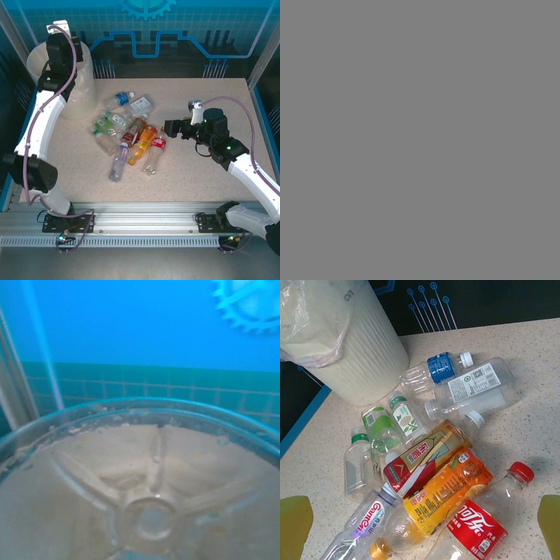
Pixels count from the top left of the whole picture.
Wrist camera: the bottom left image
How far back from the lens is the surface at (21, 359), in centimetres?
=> It's about 41.0 cm away.
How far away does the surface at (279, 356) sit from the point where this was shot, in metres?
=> It's 0.294 m away.
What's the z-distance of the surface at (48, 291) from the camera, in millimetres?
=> It's about 331 mm away.
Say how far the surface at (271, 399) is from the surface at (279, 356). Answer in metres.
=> My estimate is 0.063 m.
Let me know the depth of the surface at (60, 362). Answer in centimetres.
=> Approximately 39.1 cm.
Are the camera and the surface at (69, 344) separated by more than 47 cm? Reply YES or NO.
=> NO
